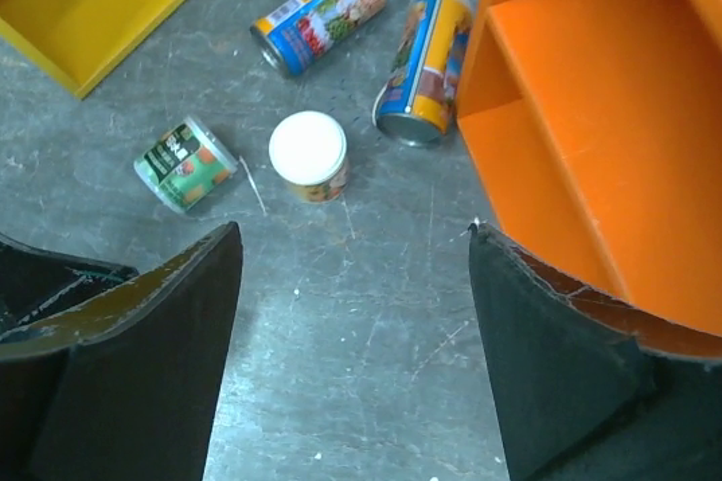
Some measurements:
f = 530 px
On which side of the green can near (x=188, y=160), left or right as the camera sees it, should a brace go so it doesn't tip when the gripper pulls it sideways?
right

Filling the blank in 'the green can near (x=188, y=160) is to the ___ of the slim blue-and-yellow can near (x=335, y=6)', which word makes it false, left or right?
right

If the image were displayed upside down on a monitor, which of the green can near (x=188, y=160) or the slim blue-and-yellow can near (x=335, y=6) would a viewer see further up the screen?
the green can

